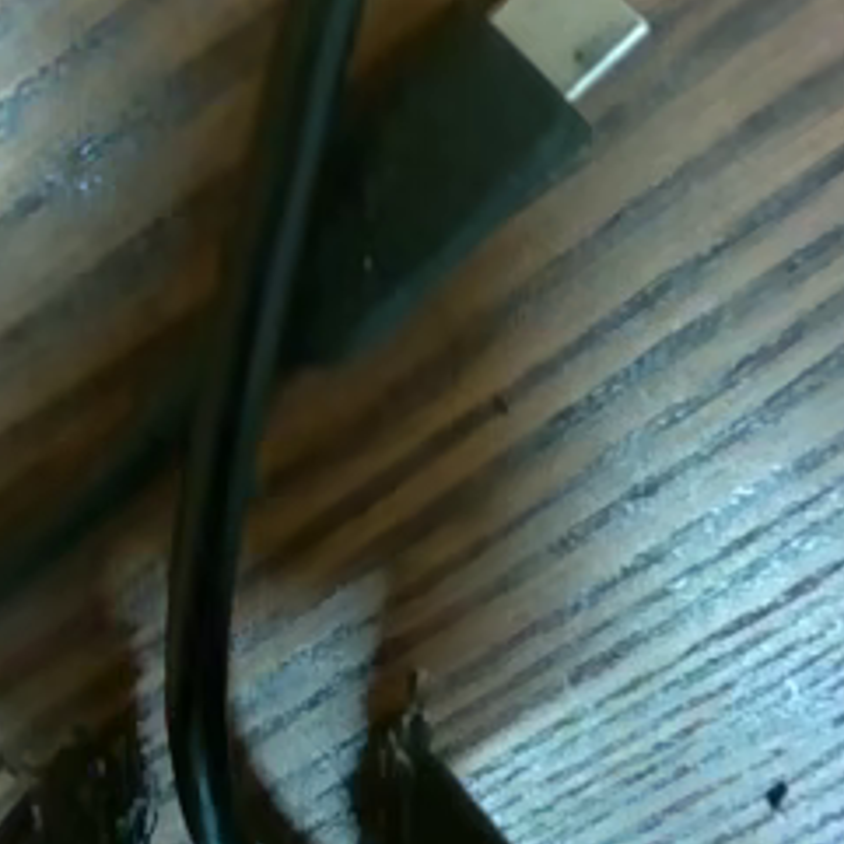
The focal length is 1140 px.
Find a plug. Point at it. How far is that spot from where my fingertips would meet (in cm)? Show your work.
Where the fingertips would meet: at (270, 811), depth ~ 9.5 cm
Plug: at (467, 134), depth ~ 7.3 cm
Ahead = object depth - fingertip depth = 7.3 - 9.5 = -2.2 cm
Right of the fingertips ~ 1.3 cm
Down from the fingertips ~ -5.1 cm
Distance = sqrt(ahead**2 + right**2 + down**2) = sqrt((-2.2)**2 + 1.3**2 + (-5.1)**2) = 5.7 cm
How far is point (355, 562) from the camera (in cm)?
8.9
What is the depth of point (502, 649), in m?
0.092
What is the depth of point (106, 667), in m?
0.094
